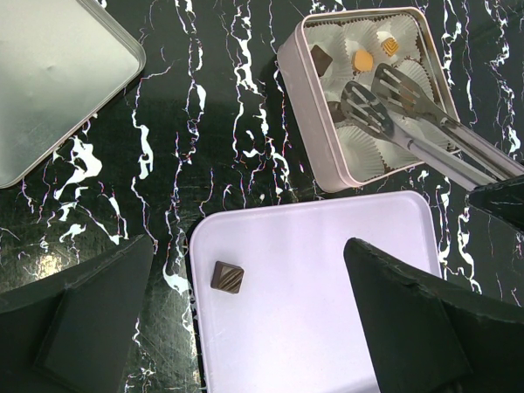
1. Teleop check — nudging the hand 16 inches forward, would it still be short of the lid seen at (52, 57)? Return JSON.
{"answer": false}
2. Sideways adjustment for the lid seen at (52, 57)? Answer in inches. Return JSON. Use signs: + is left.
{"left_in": 7.1}
